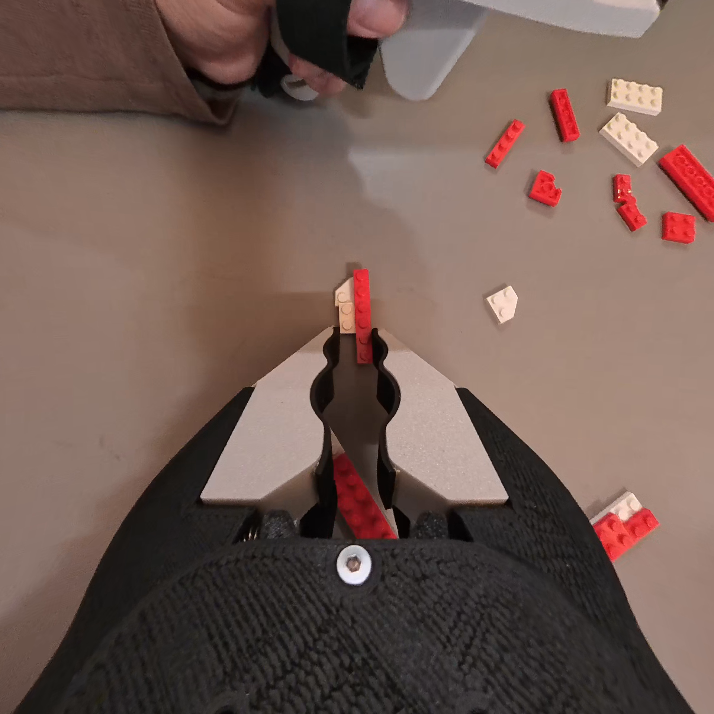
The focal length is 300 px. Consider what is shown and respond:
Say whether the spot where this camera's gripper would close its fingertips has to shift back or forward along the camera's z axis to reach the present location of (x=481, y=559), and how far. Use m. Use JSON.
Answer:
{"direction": "back", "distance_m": 0.103}

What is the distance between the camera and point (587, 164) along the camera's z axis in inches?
7.07

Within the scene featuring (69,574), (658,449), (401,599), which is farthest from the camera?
(658,449)

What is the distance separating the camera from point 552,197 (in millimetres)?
172

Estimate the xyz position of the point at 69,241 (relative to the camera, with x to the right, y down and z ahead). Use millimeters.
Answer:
(-151, -60, 157)

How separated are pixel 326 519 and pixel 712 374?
224 millimetres

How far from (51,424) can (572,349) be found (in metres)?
0.270

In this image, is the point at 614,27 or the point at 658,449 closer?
the point at 614,27

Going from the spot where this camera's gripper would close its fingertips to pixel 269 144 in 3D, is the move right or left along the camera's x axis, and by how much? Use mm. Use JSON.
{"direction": "left", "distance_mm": 50}

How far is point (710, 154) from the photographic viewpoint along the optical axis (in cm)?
18.5

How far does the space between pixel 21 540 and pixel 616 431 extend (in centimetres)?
29.7

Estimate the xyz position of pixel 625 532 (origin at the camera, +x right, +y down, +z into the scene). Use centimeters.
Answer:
(13.1, 8.6, 14.6)

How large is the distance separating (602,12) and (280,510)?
0.147m

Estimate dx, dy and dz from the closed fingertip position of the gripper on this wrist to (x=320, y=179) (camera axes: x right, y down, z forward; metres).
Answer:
(-0.020, -0.087, 0.016)

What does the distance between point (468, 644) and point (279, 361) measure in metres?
0.132

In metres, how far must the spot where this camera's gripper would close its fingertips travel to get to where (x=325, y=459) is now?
0.090

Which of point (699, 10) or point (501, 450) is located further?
point (699, 10)

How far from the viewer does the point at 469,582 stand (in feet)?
0.157

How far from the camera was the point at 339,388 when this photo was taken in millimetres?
155

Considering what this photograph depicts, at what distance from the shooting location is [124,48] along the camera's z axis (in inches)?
5.22

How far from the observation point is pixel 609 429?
0.524 feet

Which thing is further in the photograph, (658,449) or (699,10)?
(699,10)

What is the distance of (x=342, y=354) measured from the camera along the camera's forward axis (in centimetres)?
15.7

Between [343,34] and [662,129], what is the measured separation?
21.8cm

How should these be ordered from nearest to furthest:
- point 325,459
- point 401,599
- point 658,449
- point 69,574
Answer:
point 401,599 → point 325,459 → point 69,574 → point 658,449

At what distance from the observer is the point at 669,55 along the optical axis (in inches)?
7.58

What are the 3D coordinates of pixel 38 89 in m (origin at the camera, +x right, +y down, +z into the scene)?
(-0.160, -0.135, 0.151)
